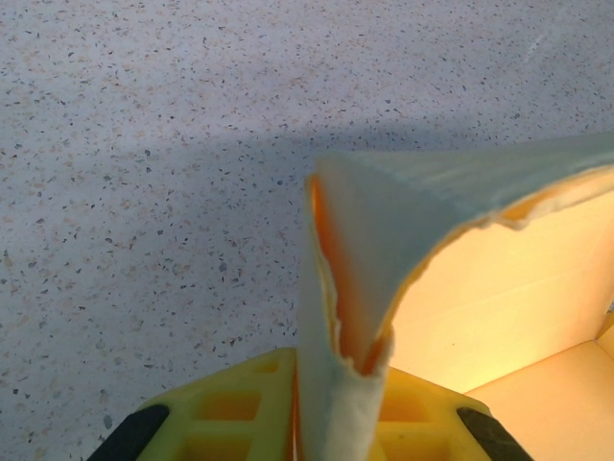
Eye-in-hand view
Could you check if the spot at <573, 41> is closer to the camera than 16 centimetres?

nope

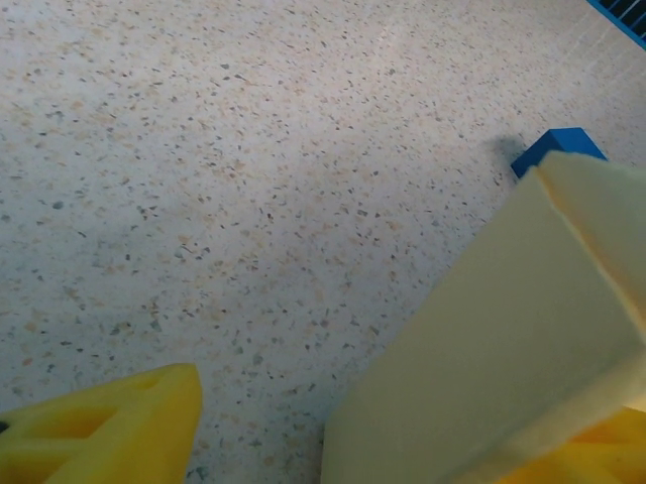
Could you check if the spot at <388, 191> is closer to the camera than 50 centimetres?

yep

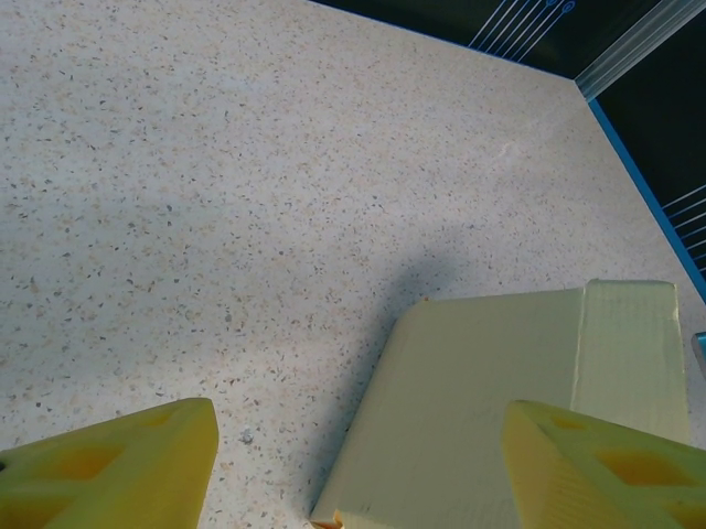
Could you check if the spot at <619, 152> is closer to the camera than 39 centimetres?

nope

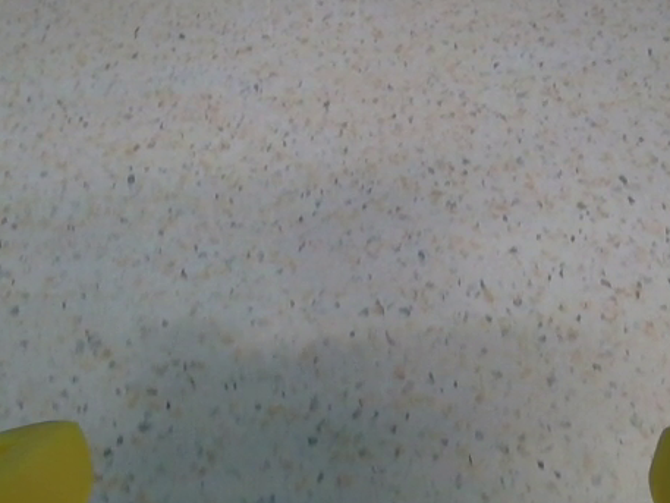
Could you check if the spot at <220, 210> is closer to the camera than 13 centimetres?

nope

